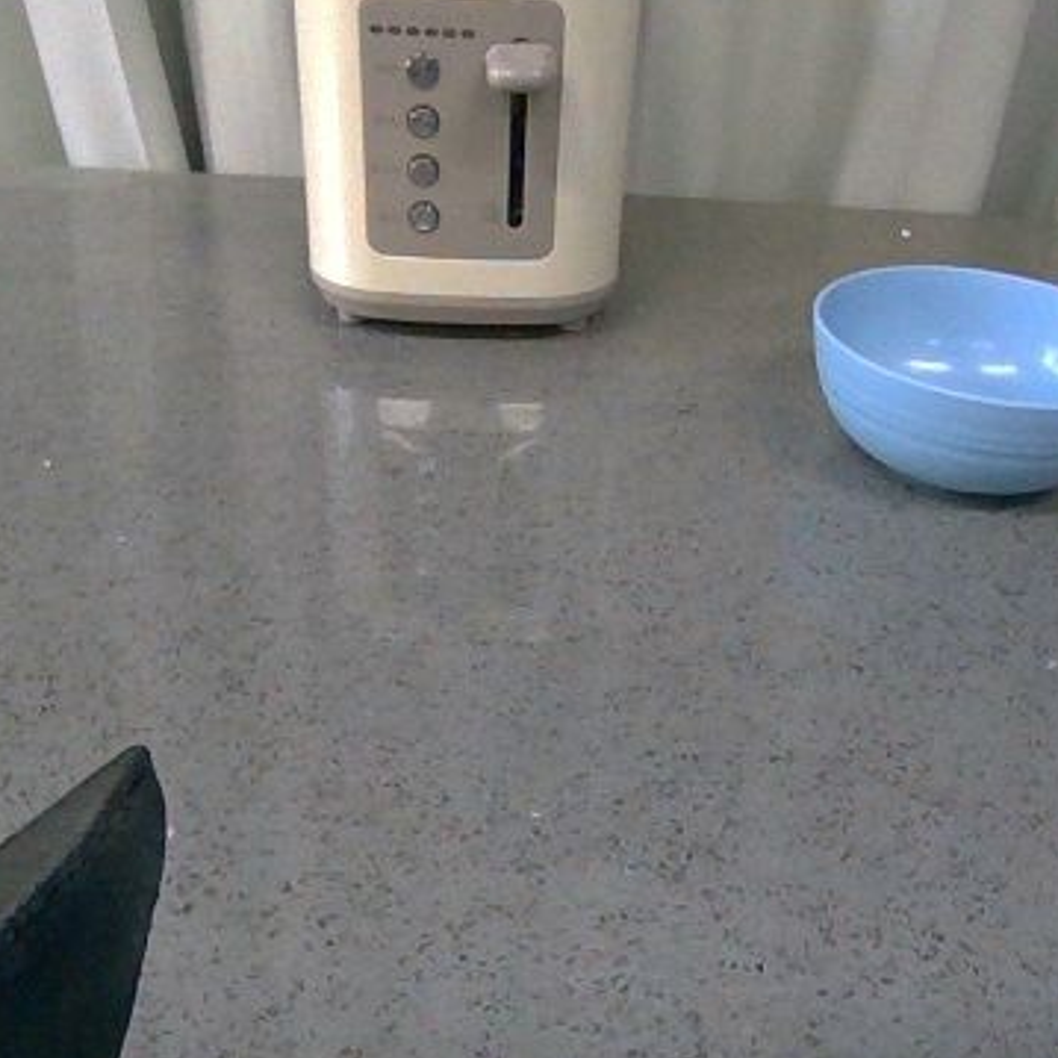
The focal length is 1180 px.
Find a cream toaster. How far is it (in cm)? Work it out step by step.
Pixel: (464, 4)
Opposite edges: (302, 98), (629, 98)
Span in pixels = 629 - 302 = 327 px
True span ≈ 14.1 cm
Distance from the camera = focal length × true span / span in pixels = 1180 × 14.1 / 327 = 50.9 cm
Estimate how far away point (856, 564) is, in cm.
41.4
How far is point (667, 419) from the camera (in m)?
0.502
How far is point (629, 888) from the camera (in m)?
0.287
